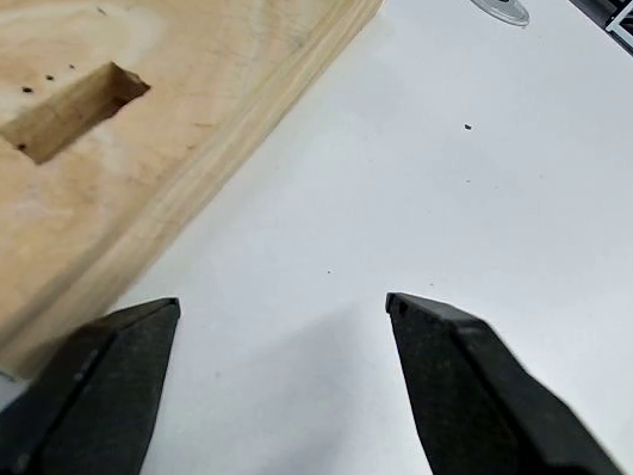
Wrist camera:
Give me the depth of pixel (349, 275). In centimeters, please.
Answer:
Approximately 13.4 cm
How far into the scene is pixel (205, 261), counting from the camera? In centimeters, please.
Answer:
Approximately 11.9 cm
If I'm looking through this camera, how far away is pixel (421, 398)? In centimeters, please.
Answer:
Approximately 8.0 cm
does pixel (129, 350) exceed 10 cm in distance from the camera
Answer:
Nope
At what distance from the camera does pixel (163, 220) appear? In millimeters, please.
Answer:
Approximately 102 mm
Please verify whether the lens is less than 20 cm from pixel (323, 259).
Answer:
Yep
